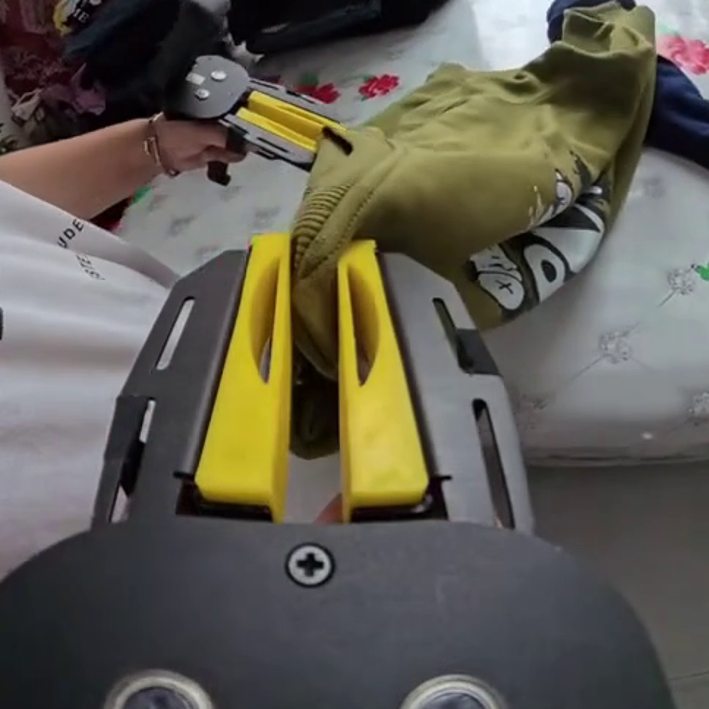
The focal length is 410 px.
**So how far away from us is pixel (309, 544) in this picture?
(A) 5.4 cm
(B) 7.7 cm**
A

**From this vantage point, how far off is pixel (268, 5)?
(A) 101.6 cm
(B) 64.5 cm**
B

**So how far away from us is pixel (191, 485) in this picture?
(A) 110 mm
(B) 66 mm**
B

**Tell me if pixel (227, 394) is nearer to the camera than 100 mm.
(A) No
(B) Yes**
B

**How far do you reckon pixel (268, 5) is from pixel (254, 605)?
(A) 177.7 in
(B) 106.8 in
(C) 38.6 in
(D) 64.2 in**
C

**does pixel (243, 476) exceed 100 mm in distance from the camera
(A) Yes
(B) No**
B

